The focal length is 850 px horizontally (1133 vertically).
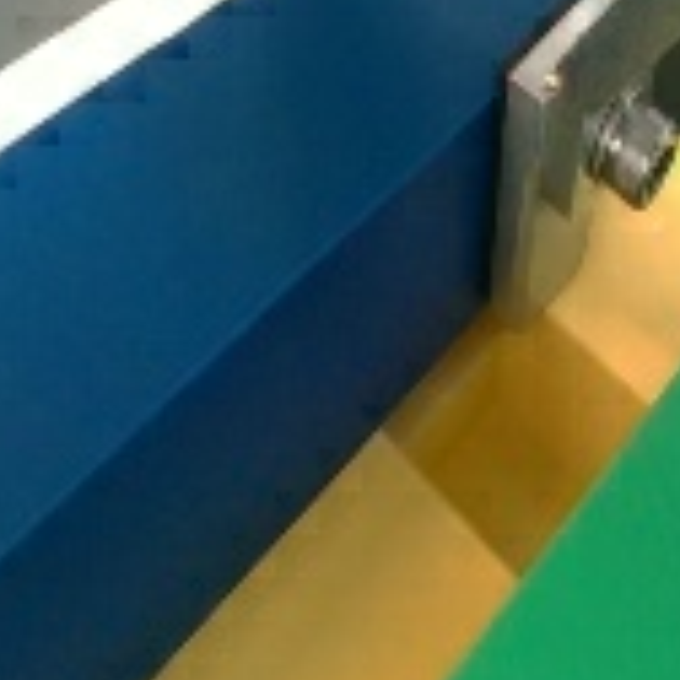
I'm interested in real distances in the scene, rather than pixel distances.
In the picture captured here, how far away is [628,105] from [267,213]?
58mm

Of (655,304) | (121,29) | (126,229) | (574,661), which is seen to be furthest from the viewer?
(121,29)

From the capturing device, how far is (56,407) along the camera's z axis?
96 mm

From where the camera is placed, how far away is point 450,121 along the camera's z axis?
0.118 meters

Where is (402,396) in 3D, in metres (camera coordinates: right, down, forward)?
(0.010, 0.007, 0.137)

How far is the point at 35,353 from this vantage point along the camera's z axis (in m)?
0.100

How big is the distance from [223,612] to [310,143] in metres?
0.049

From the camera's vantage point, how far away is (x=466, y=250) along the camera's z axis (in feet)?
0.435

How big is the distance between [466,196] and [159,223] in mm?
45

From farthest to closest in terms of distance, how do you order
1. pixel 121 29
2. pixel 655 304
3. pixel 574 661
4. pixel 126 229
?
pixel 121 29 → pixel 655 304 → pixel 126 229 → pixel 574 661

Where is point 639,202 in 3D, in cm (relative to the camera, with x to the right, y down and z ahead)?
(4.7, -1.6, 12.9)

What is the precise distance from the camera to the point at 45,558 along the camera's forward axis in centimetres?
9.2

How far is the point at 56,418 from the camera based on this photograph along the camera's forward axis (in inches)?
3.74

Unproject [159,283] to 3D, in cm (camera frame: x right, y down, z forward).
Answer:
(-2.2, -0.5, 10.4)

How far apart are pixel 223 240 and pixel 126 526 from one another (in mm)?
29

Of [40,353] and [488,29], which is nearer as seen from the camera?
[40,353]

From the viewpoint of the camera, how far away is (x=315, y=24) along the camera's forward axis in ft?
0.422

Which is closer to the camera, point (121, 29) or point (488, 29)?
point (488, 29)

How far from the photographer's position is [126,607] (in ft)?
0.347

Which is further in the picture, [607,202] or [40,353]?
[607,202]

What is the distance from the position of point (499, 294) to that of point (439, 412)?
1.8 cm

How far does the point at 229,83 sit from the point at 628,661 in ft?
0.260

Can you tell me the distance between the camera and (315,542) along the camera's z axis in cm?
12.0
